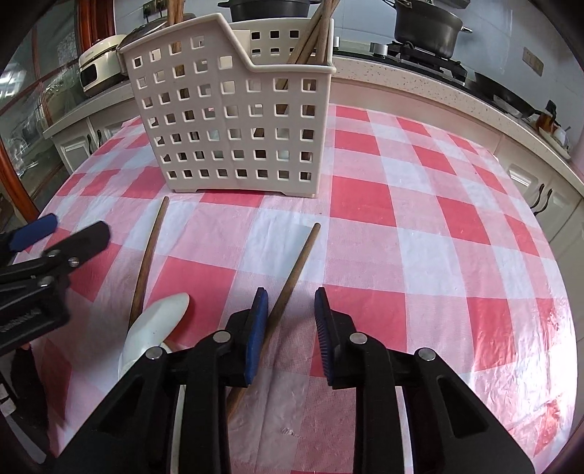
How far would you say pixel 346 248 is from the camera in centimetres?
15.6

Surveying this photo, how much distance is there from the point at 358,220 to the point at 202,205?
132 mm

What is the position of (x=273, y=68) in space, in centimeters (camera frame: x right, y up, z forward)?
(-1.2, 9.9, 10.1)

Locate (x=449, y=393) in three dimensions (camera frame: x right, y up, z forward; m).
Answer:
(0.050, -0.049, 0.046)

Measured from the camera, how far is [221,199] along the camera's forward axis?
7.31 inches

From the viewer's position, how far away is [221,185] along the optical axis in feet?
0.599

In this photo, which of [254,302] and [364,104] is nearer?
[254,302]

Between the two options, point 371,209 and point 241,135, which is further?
point 371,209

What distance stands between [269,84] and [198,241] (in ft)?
0.393

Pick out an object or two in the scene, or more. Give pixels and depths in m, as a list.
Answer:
- spoon (153, 328): 0.099 m
- utensil caddy (234, 128): 0.138 m
- checked tablecloth (420, 226): 0.171 m

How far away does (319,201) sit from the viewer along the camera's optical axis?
185 mm

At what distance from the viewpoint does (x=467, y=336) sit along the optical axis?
11.0 centimetres

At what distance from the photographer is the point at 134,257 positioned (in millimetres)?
148

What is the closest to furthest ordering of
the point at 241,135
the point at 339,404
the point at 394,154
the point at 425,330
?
1. the point at 339,404
2. the point at 425,330
3. the point at 241,135
4. the point at 394,154

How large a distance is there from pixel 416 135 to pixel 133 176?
412 mm

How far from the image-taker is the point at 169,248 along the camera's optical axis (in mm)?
153

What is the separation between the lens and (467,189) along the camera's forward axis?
212 millimetres

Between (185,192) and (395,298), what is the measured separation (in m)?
0.196
